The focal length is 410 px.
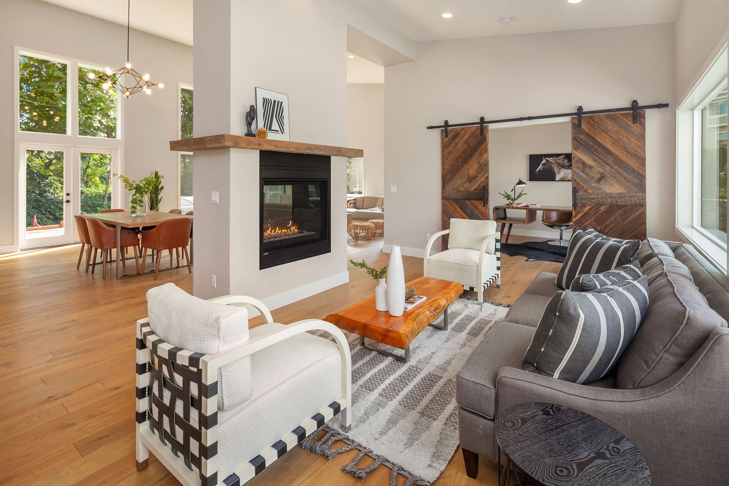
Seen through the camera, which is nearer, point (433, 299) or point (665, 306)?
point (665, 306)

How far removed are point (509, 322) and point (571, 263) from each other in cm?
99

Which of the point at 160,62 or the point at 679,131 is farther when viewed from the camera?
the point at 160,62

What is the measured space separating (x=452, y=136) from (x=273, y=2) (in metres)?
3.35

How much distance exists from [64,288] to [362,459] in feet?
14.1

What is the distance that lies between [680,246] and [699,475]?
2.26 meters

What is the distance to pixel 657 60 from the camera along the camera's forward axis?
4.82m

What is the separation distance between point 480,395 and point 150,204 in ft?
22.9

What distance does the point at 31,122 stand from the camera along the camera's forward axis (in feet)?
22.4

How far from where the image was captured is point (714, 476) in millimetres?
1225

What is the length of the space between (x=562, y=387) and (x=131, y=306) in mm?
3883

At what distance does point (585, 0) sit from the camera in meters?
4.41

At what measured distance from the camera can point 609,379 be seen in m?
1.57

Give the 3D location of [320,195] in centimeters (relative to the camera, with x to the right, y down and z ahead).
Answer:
(-48, -51, 443)

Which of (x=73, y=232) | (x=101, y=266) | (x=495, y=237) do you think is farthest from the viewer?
(x=73, y=232)

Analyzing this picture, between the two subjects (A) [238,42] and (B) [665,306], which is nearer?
(B) [665,306]

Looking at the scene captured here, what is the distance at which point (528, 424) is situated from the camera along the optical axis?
3.87 feet

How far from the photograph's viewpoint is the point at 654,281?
1908 mm

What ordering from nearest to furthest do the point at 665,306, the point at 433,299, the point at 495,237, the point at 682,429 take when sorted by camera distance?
the point at 682,429 < the point at 665,306 < the point at 433,299 < the point at 495,237

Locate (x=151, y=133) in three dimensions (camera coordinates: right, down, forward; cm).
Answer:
(-423, -216, 811)

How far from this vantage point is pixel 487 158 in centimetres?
607

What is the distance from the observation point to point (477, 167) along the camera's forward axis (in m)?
6.12

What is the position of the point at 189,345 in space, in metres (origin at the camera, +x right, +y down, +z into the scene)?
(-0.62, 0.36, 1.44)
